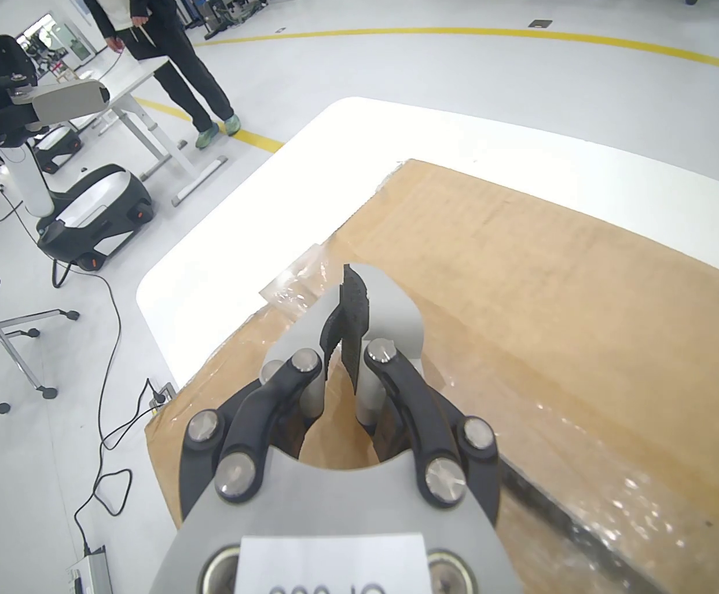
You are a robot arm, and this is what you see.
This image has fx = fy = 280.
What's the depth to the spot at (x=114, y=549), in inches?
The camera is 33.6 in from the spot at (x=114, y=549).

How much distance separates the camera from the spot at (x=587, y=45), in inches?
Roughly 51.5 in from the viewpoint.

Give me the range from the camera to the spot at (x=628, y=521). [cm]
7.6 cm.

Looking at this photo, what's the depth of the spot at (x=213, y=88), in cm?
About 161.8 cm from the camera.

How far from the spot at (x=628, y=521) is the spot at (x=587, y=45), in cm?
It comes to 218.6 cm.

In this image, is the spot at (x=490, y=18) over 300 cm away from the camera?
no

